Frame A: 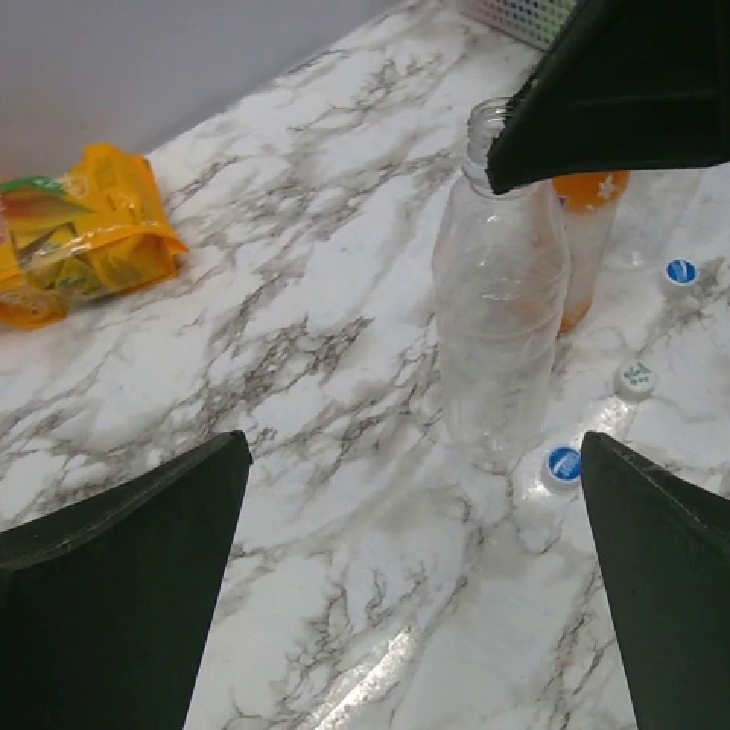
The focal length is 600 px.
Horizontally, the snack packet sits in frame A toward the left.
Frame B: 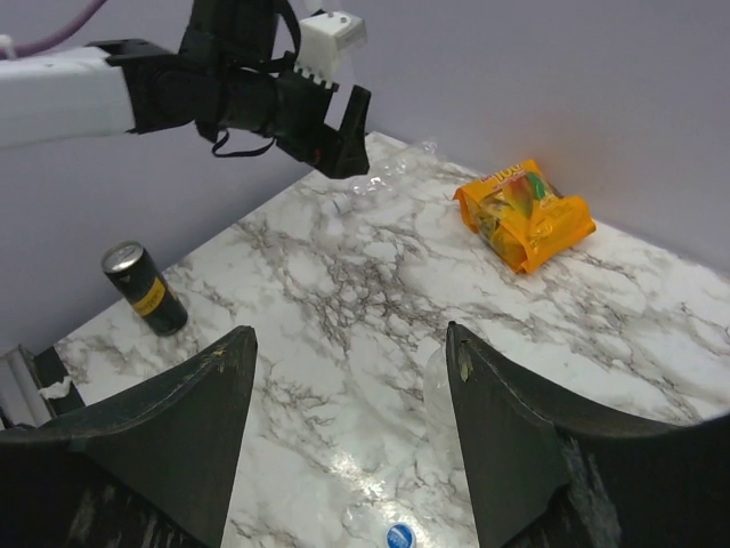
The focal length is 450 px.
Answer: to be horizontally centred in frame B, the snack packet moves left.
